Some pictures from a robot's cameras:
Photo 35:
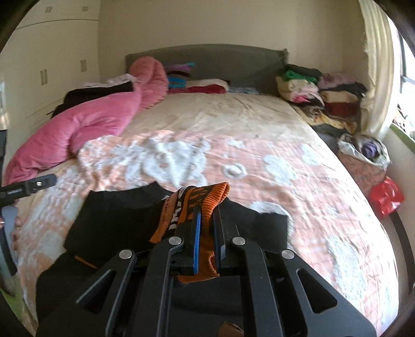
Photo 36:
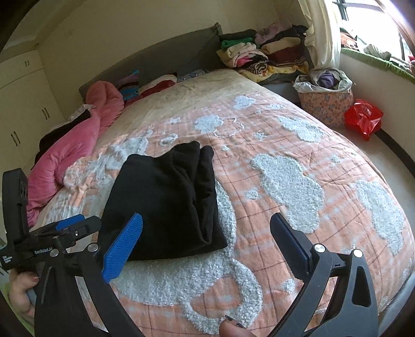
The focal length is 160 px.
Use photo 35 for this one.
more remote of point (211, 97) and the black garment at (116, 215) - Point (211, 97)
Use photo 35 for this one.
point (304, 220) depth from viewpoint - 26 centimetres
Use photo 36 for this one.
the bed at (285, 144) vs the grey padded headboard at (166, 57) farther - The grey padded headboard
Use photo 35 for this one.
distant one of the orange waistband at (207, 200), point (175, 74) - Point (175, 74)
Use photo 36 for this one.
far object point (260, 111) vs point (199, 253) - Point (260, 111)
